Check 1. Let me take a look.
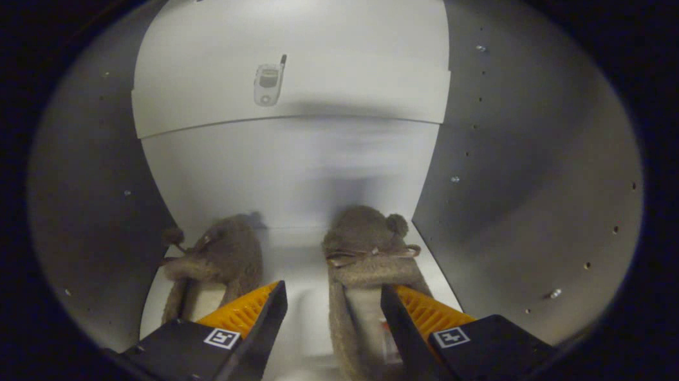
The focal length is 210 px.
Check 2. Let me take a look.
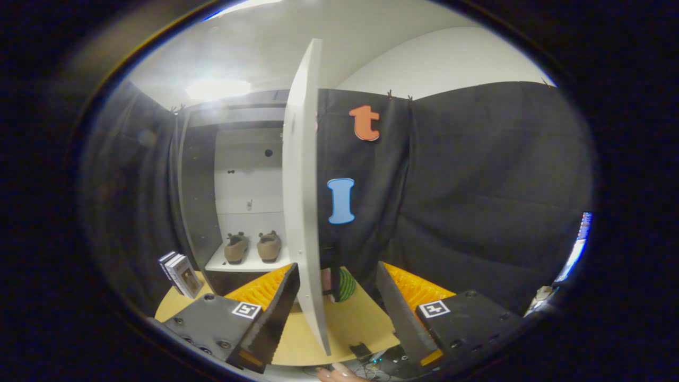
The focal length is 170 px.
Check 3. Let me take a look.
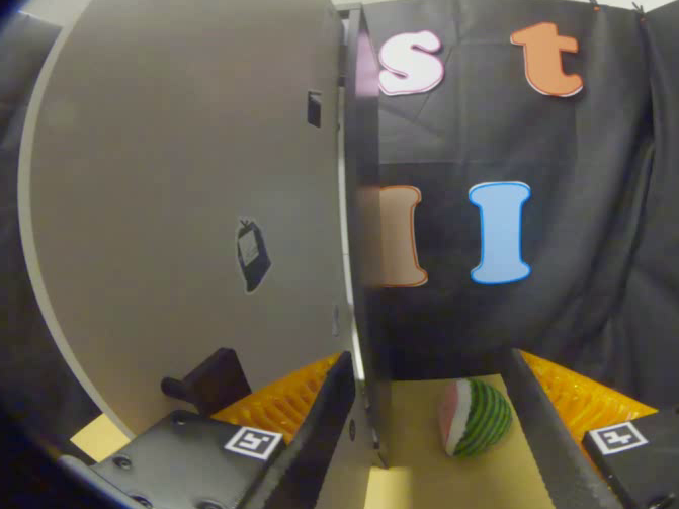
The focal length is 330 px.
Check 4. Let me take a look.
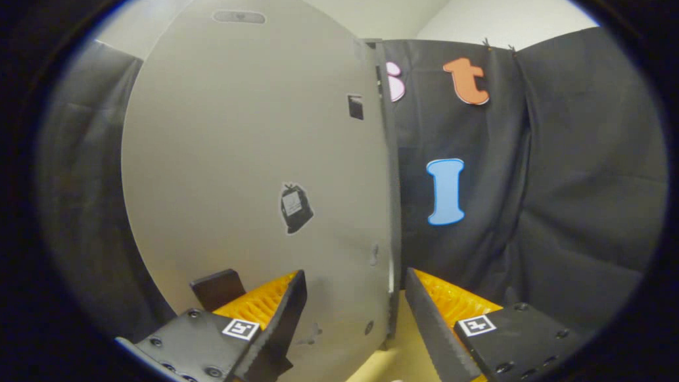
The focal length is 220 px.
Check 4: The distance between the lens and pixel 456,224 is 696 mm.
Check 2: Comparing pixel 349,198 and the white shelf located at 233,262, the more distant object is pixel 349,198.
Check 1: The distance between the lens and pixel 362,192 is 234 mm.
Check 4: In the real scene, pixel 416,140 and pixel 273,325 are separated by 727 mm, point to point.
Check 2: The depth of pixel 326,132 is 824 mm.
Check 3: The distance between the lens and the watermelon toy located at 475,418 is 558 mm.
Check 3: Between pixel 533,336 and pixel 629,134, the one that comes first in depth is pixel 629,134.
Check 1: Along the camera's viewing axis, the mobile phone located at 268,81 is 156 mm out.
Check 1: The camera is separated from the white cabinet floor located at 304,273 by 197 mm.
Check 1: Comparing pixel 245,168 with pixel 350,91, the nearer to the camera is pixel 350,91.
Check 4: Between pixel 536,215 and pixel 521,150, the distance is 296 mm.
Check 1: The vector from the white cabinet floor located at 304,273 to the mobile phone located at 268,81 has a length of 213 mm.
